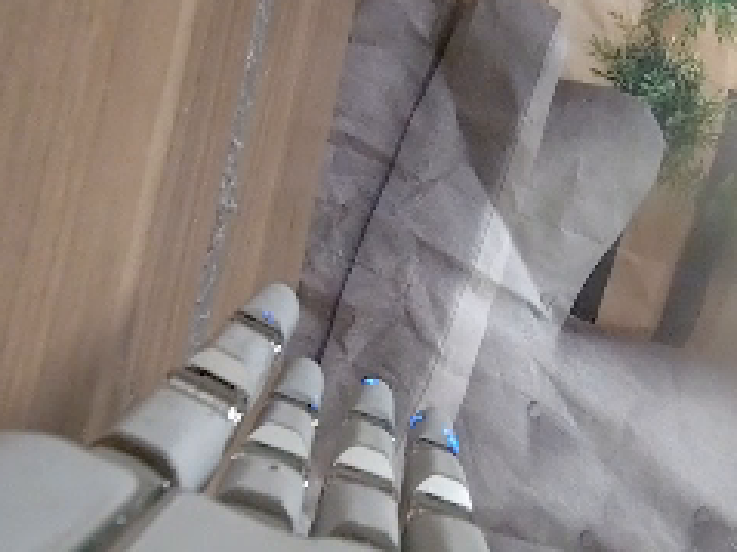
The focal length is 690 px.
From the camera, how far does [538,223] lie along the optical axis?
55.7 cm

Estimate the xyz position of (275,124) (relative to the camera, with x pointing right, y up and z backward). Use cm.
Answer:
(-4.3, 6.6, -35.5)

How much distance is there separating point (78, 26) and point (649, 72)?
0.486 m

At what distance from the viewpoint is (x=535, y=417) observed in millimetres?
518

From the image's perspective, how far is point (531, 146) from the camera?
55.4cm

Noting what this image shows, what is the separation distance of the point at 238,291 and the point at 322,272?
211mm

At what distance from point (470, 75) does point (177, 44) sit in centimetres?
39.0

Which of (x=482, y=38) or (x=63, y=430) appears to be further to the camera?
(x=482, y=38)

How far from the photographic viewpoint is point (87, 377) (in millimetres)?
183

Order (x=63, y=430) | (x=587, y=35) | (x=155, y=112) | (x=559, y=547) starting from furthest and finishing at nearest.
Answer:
(x=587, y=35)
(x=559, y=547)
(x=155, y=112)
(x=63, y=430)

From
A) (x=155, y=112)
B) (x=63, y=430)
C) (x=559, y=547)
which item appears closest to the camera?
(x=63, y=430)

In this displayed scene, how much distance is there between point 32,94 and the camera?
13.9cm

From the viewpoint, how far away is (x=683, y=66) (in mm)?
542

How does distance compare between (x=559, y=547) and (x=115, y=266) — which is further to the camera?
(x=559, y=547)

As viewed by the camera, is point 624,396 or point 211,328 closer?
point 211,328

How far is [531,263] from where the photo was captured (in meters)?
0.559

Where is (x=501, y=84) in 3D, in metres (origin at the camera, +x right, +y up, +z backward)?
(0.106, 0.135, -0.556)

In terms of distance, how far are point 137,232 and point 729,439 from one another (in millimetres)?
505

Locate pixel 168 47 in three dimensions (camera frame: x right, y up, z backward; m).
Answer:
(-0.053, 0.056, -0.201)

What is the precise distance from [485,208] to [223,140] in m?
0.333

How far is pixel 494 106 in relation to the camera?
0.560 metres

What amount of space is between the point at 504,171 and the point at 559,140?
0.157 ft

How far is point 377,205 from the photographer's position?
55.6cm
